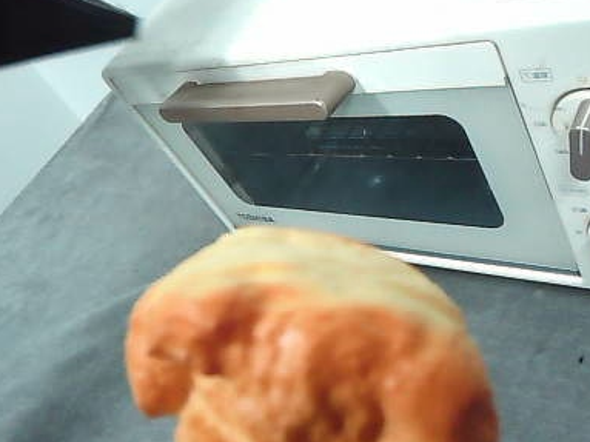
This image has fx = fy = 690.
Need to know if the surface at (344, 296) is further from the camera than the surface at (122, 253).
No
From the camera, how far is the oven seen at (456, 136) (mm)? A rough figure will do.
About 376 mm
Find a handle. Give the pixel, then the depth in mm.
(258, 96), 384 mm
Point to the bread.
(310, 398)
